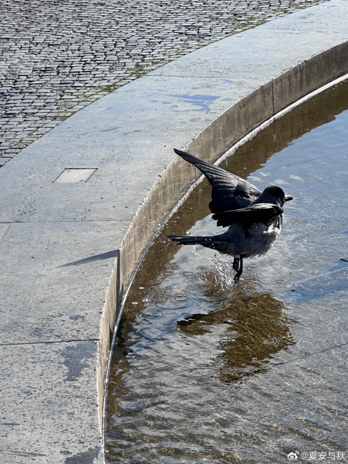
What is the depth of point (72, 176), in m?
10.227
